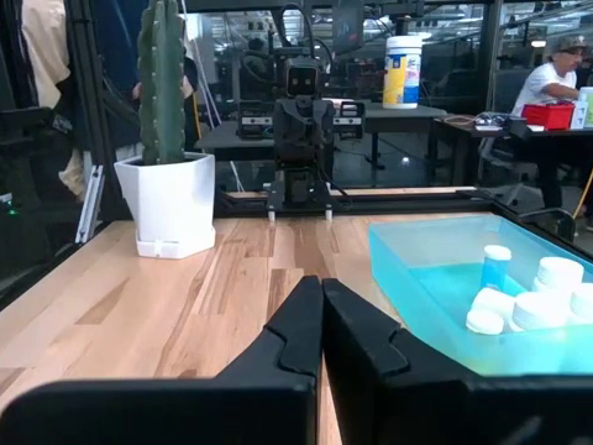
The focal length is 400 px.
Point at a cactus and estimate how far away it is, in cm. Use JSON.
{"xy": [161, 48], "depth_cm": 54.0}
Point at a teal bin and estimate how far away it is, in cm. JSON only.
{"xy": [426, 252], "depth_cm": 55.2}
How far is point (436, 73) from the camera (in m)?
3.234
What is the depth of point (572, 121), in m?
2.208
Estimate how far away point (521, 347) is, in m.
0.303
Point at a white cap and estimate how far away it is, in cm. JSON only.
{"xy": [484, 322], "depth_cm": 31.9}
